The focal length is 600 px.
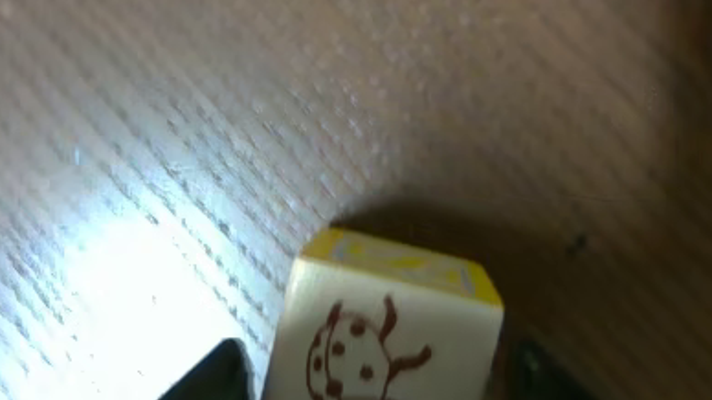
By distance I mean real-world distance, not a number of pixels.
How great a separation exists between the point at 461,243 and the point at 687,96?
0.158ft

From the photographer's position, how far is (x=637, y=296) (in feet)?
0.355

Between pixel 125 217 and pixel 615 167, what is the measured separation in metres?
0.092

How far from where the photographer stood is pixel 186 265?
0.115 meters

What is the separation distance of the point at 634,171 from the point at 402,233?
1.70 inches

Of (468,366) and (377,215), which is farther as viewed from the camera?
(377,215)

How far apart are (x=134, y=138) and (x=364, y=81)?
45mm

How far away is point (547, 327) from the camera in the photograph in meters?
0.110

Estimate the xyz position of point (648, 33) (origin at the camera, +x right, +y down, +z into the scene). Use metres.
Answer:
(0.052, -0.030, 0.103)

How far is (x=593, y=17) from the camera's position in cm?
10.4

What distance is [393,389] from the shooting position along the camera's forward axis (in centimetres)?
8.2

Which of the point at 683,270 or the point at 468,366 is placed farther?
the point at 683,270

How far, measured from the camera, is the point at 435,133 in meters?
0.108

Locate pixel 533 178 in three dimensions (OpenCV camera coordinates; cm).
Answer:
(3.2, -0.4, 10.8)

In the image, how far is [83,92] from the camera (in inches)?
4.45

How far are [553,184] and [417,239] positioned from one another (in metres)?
0.027

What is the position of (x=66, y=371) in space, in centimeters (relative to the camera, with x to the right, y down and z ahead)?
(-5.7, 3.3, 11.9)

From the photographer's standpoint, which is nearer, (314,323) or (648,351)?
(314,323)

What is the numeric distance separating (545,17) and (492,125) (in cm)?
2.2

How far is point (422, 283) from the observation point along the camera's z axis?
8.5cm

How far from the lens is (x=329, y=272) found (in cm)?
8.4
